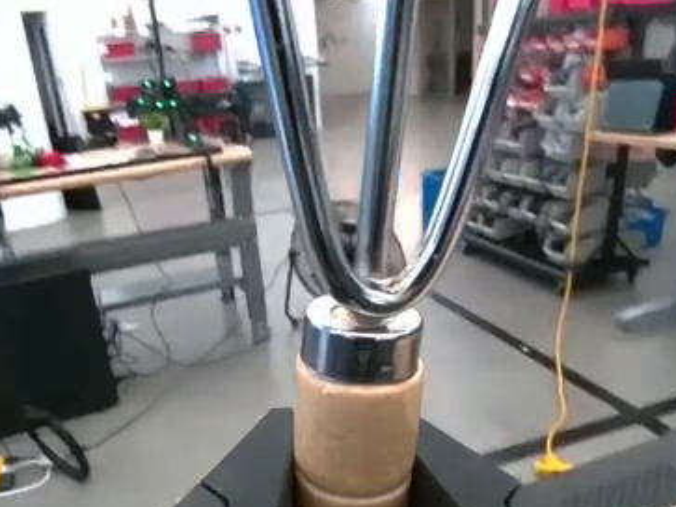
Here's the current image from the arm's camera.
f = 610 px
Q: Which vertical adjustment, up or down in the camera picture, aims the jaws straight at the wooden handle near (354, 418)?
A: up
